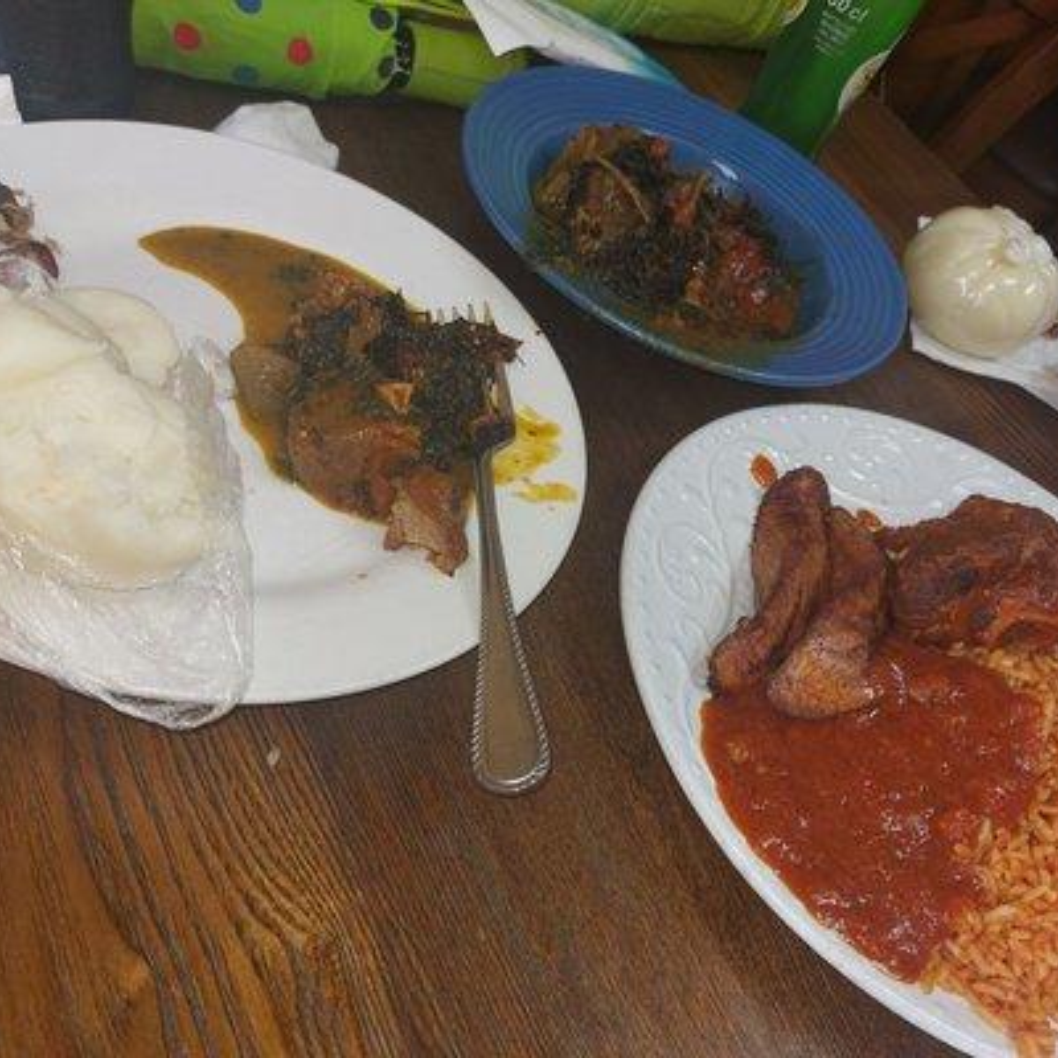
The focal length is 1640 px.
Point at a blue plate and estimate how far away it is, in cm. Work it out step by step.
Location: (739, 167)
Endpoints: (480, 99), (903, 331)
Size in pixels = sqrt((903 - 480)^2 + (331 - 99)^2) = 482 px
Physical size ≈ 23.1 cm
Distance = focal length * physical size / size in pixels = 1640 * 23.1 / 482 = 78.6 cm
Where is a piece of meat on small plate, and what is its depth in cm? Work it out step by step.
Location: (778, 580)
Endpoints: (741, 689), (813, 469)
Size in pixels = sqrt((813 - 741)^2 + (689 - 469)^2) = 231 px
Physical size ≈ 9.1 cm
Distance = focal length * physical size / size in pixels = 1640 * 9.1 / 231 = 64.6 cm
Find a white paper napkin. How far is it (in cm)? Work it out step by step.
Location: (281, 130)
Endpoints: (226, 117), (339, 152)
Size in pixels = sqrt((339 - 226)^2 + (152 - 117)^2) = 118 px
Physical size ≈ 5.4 cm
Distance = focal length * physical size / size in pixels = 1640 * 5.4 / 118 = 75.1 cm
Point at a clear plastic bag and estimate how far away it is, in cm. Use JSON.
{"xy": [17, 569], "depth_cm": 54.0}
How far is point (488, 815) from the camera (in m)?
0.573
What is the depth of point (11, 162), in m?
0.650
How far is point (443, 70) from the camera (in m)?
0.800
